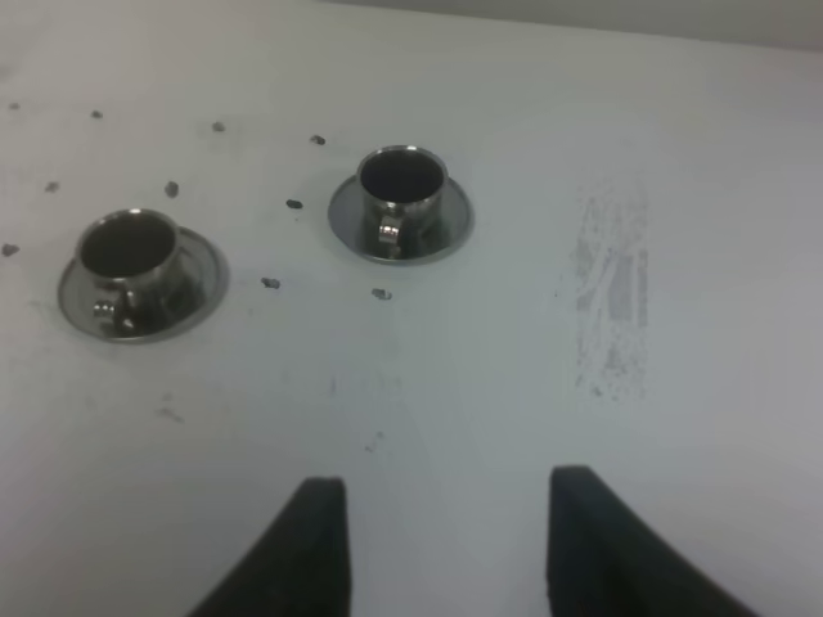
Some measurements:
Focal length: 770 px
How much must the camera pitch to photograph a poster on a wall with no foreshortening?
49°
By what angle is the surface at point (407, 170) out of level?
14°
